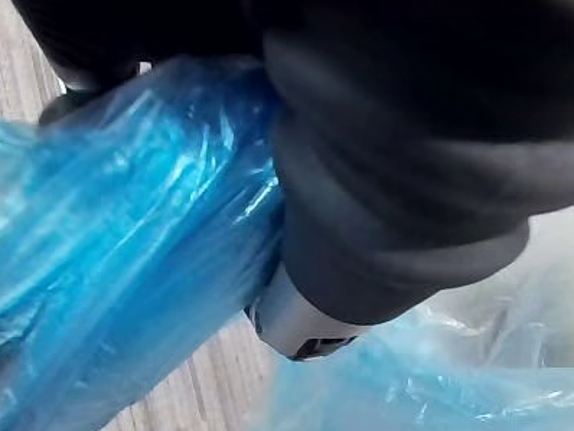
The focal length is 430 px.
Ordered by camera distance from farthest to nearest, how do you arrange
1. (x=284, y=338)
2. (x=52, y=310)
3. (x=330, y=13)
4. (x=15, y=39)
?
1. (x=15, y=39)
2. (x=284, y=338)
3. (x=52, y=310)
4. (x=330, y=13)

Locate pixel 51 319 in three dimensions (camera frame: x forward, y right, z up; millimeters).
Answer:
(78, -43, -19)

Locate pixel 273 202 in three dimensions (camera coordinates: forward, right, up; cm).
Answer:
(9.5, -0.3, 0.3)

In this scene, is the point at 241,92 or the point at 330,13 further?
the point at 241,92

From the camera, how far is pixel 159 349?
0.103m

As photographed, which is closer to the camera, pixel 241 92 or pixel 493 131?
pixel 493 131

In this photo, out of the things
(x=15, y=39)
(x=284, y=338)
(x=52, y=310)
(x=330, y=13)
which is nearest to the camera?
(x=330, y=13)

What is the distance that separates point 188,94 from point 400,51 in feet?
0.160

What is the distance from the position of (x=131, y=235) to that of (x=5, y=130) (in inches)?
1.52

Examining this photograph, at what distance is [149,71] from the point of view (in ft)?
0.311

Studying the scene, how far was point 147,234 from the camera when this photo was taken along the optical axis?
0.085 meters

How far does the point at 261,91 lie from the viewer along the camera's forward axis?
9.0 centimetres

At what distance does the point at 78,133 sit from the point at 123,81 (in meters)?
0.017

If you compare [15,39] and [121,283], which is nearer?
[121,283]

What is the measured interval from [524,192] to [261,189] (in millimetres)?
50

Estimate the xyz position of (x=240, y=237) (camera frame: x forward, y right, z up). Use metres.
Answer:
(0.096, -0.010, -0.005)

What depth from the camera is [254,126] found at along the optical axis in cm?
8.9

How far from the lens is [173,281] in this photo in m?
0.094

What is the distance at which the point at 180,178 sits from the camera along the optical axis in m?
0.085

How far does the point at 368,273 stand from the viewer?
0.250 ft

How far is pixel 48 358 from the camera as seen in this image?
7.8cm

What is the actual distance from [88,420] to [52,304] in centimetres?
3.9

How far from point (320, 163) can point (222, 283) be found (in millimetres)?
46
